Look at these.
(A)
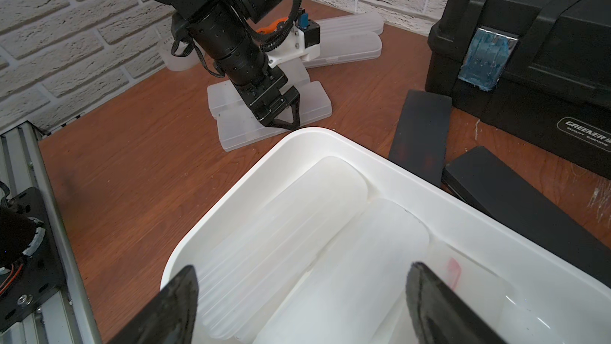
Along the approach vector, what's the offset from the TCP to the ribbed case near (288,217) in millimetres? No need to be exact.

166 mm

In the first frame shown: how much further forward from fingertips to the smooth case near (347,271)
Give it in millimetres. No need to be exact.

122 mm

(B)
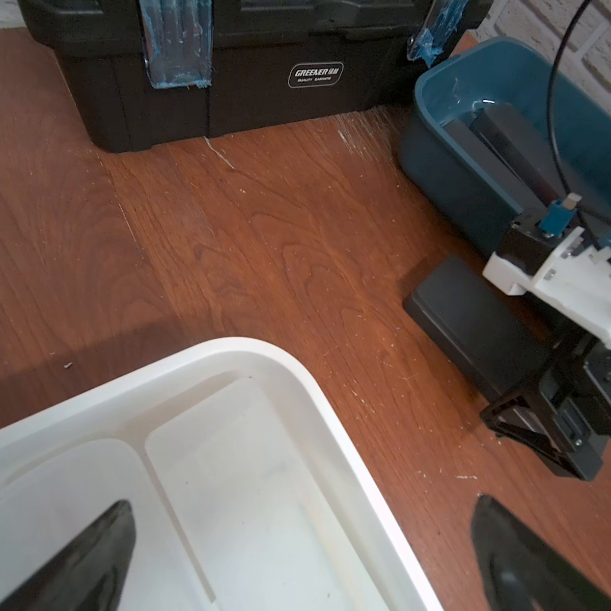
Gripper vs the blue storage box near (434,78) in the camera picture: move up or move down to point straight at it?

Up

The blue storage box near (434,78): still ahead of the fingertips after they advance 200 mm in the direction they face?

Yep

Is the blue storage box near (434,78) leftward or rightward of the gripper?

Right

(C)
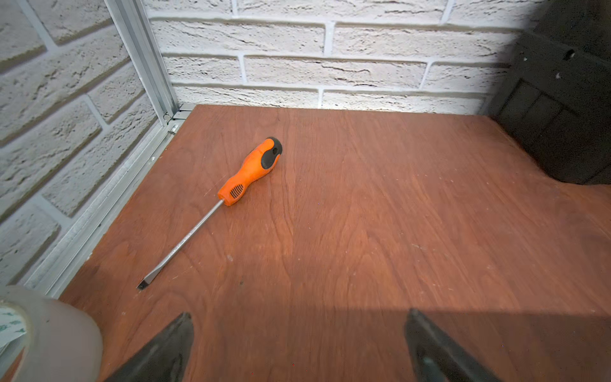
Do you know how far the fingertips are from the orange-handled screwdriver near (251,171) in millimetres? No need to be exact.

181 mm

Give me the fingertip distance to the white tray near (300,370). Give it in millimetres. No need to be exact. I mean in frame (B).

103 mm

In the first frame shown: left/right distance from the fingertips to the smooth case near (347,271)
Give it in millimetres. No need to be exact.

Right: 45 mm

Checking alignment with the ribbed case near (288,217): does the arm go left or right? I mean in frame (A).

Left

